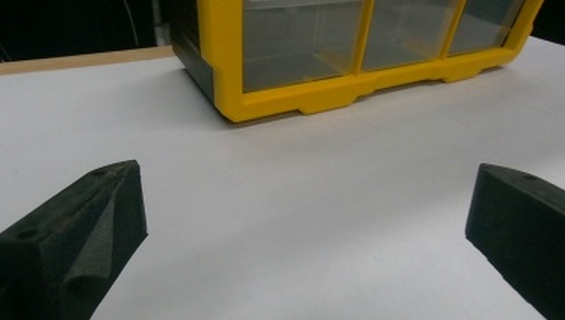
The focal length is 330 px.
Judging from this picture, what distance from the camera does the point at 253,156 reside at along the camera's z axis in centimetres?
23.6

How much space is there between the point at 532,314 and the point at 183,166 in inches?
8.06

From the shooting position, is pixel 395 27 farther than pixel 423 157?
Yes

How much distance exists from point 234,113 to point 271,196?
3.25 inches

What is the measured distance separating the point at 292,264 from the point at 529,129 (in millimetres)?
271

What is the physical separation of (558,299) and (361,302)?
92 millimetres

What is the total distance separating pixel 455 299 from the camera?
0.157 meters

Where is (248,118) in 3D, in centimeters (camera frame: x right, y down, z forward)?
(-2.7, -3.3, 26.2)

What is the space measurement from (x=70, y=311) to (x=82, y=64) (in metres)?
0.405

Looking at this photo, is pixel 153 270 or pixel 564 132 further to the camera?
pixel 564 132

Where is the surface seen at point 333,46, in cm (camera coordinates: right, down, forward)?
(4.3, -9.8, 28.1)

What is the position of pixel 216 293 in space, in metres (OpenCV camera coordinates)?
(-0.030, 0.061, 0.149)

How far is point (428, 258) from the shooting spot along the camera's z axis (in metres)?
0.175

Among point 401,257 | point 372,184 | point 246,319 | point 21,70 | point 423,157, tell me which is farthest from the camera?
point 21,70

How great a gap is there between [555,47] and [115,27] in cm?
154.7

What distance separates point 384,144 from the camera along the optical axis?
0.859 feet

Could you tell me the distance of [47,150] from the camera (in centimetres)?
22.1

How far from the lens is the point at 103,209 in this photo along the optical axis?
0.071m

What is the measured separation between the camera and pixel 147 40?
1497mm

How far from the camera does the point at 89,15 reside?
1.380 metres

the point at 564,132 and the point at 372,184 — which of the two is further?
the point at 564,132

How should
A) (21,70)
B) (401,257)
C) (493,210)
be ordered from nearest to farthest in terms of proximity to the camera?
(493,210) → (401,257) → (21,70)

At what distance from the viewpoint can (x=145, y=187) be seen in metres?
0.200
